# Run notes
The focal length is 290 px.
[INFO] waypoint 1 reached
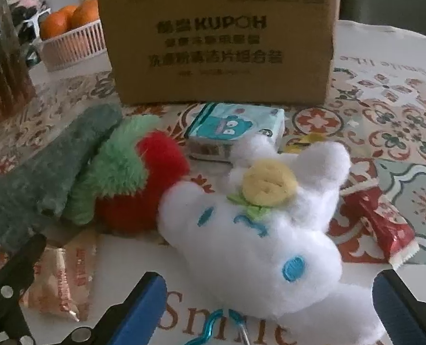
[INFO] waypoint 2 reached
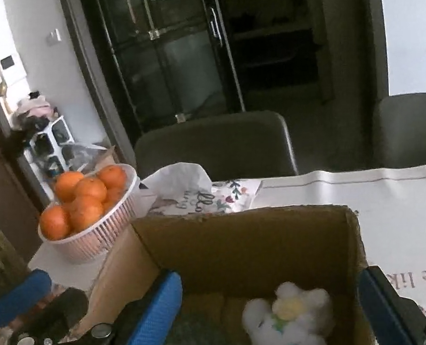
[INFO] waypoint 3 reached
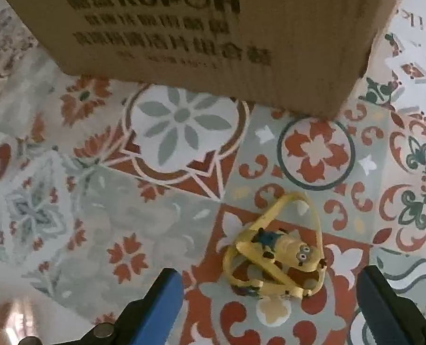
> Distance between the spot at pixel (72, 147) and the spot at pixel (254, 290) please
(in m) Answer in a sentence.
I'd say 0.165 m.
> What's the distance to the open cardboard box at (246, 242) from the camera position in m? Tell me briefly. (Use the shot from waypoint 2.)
Estimated at 0.279 m.
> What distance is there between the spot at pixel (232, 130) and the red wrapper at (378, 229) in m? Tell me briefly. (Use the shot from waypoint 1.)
Approximately 0.126 m.
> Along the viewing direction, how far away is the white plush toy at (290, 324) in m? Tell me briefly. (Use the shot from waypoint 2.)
Depth: 0.235 m.
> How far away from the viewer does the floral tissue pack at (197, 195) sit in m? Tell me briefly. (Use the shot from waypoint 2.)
About 0.474 m.
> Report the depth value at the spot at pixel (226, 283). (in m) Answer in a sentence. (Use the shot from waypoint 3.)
Its depth is about 0.155 m.
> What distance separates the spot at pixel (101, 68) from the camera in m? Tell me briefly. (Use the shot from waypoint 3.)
Roughly 0.204 m.
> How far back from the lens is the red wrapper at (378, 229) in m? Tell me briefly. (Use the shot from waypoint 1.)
About 0.154 m from the camera.
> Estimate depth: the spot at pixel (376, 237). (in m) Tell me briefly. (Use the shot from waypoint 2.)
About 0.363 m.
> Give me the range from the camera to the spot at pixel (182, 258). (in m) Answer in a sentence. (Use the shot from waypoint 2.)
Its depth is about 0.323 m.
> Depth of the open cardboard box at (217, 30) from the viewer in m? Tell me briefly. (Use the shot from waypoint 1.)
Looks like 0.242 m.
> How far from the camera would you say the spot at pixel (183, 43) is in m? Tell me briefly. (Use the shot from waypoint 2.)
1.405 m or so.
